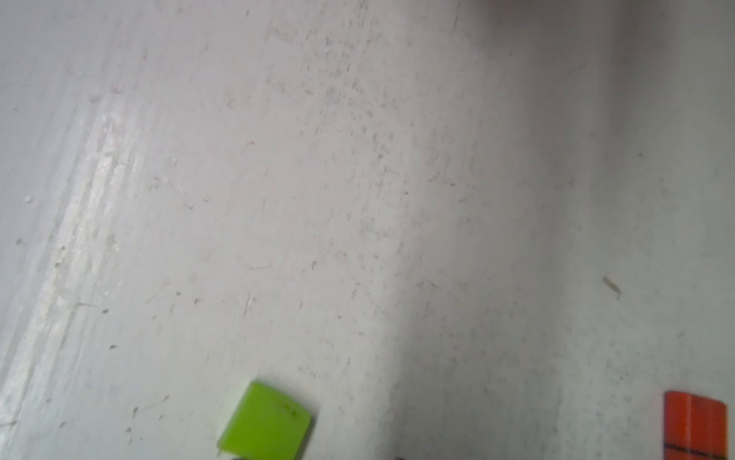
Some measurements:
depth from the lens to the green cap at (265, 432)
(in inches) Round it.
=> Maybe 4 in.
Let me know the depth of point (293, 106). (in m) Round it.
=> It's about 0.12 m away.
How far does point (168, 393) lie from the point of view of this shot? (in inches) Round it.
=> Roughly 4 in.
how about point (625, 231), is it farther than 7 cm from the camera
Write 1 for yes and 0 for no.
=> 1
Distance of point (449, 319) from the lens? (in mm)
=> Point (449, 319) sits about 121 mm away.
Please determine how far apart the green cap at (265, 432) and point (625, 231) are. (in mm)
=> About 140 mm.
